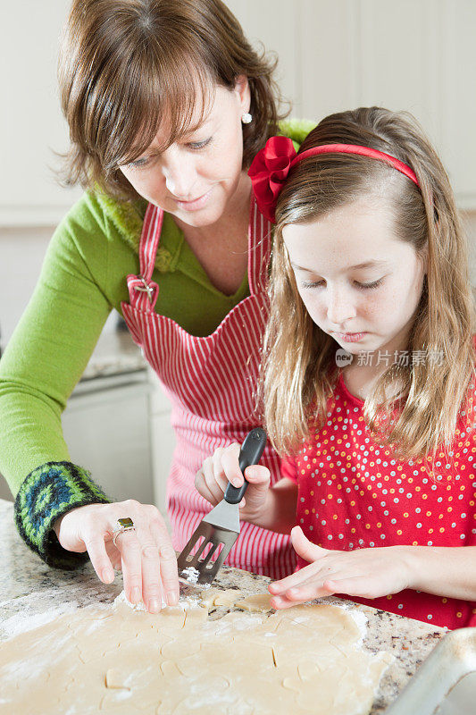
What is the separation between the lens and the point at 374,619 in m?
0.70

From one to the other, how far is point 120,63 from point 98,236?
1.09 ft

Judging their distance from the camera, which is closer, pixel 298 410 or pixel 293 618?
pixel 293 618

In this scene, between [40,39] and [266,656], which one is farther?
[40,39]

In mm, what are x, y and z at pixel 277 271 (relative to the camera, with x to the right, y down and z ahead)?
(54, -118, 984)

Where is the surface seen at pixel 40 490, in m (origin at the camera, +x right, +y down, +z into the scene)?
(-0.24, 0.16, 0.88)

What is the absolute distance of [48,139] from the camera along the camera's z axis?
7.32ft

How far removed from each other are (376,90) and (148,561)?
2138 mm

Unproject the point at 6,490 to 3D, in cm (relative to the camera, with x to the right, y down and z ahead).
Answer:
(-60, 35, 188)

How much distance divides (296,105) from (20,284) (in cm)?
121

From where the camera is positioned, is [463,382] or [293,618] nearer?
[293,618]

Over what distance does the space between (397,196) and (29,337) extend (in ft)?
1.91

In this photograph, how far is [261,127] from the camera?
3.47ft

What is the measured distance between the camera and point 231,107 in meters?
0.93

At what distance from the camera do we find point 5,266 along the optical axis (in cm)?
251

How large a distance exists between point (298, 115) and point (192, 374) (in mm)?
1829

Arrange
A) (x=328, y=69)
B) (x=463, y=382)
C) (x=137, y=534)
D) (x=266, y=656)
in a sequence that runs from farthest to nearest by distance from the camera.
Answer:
(x=328, y=69)
(x=463, y=382)
(x=137, y=534)
(x=266, y=656)

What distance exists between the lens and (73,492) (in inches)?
33.8

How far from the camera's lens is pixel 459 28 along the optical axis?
229 cm

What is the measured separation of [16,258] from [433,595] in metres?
2.04

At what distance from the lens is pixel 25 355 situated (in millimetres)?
1083

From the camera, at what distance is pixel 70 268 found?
43.7 inches

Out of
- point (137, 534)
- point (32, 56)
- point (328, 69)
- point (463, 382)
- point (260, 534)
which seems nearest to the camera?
point (137, 534)
